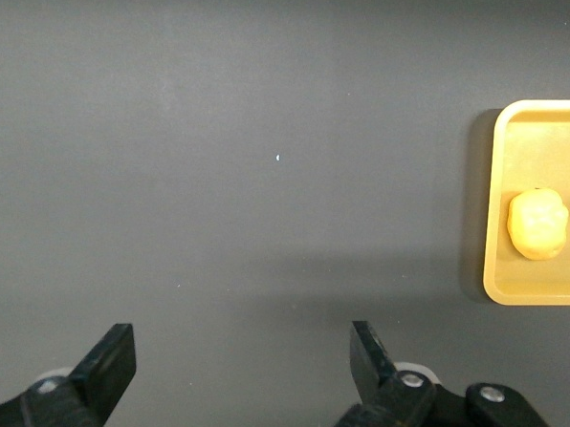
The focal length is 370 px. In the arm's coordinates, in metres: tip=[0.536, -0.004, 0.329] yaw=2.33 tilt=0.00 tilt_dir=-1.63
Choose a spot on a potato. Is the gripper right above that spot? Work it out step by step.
Potato: pixel (538, 224)
Where the gripper would land: (260, 231)
Gap right in the picture ≈ 0.341 m
Gap up in the picture ≈ 0.010 m
Picture right, in the arm's axes = (cos(yaw), sin(yaw)) = (cos(2.33), sin(2.33)) = (-0.688, 0.725)
Picture up, in the arm's axes = (-sin(yaw), cos(yaw)) = (-0.725, -0.688)
Move = gap right × picture right + gap up × picture up = 0.341 × (-0.688, 0.725) + 0.010 × (-0.725, -0.688) = (-0.242, 0.240) m
Goal = tip + move = (0.536, -0.004) + (-0.242, 0.240) = (0.294, 0.236) m
Length of the move = √((-0.242)² + 0.240²) = 0.341 m
Lined up (within 0.02 m)? 0.341 ≥ 0.02, so no
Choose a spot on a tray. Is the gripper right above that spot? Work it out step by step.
Tray: pixel (495, 213)
Where the gripper would land: (260, 231)
Gap right in the picture ≈ 0.299 m
Gap up in the picture ≈ 0.022 m
Picture right, in the arm's axes = (cos(yaw), sin(yaw)) = (cos(2.33), sin(2.33)) = (-0.688, 0.725)
Picture up, in the arm's axes = (-sin(yaw), cos(yaw)) = (-0.725, -0.688)
Move = gap right × picture right + gap up × picture up = 0.299 × (-0.688, 0.725) + 0.022 × (-0.725, -0.688) = (-0.222, 0.202) m
Goal = tip + move = (0.536, -0.004) + (-0.222, 0.202) = (0.314, 0.198) m
Length of the move = √((-0.222)² + 0.202²) = 0.300 m
Lined up (within 0.02 m)? 0.300 ≥ 0.02, so no
